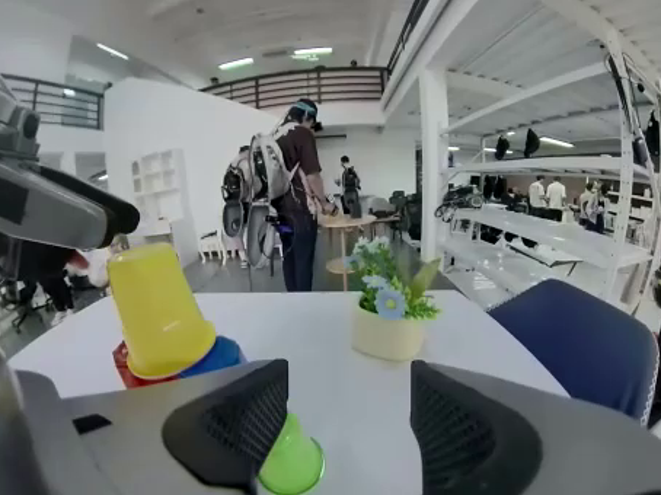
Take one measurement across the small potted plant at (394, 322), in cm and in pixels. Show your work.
Real size ≈ 16.0 cm
Edges: (394, 258), (394, 360)
Size in the image = 360 − 258 = 102 px
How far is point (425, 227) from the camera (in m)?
2.671
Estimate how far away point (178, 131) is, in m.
2.736
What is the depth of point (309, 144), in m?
1.358
